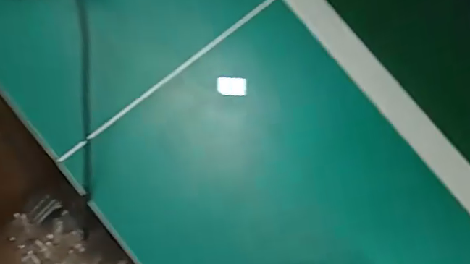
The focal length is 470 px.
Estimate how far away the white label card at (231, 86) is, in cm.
58.8
